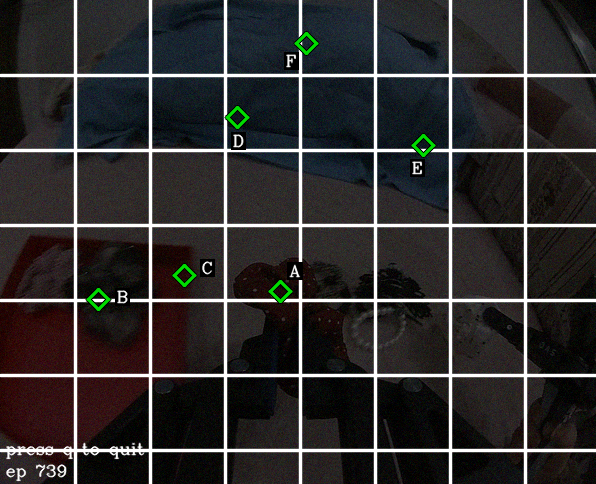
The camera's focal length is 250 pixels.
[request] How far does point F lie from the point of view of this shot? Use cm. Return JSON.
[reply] {"estimate_cm": 37.2}
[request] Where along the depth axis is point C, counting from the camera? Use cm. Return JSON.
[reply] {"estimate_cm": 24.0}
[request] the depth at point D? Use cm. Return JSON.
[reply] {"estimate_cm": 42.1}
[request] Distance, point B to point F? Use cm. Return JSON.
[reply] {"estimate_cm": 53.0}
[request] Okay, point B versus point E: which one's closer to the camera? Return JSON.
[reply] {"estimate": "point B"}
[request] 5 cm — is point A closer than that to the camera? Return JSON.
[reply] {"estimate": false}
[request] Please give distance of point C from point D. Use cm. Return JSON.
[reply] {"estimate_cm": 33.0}
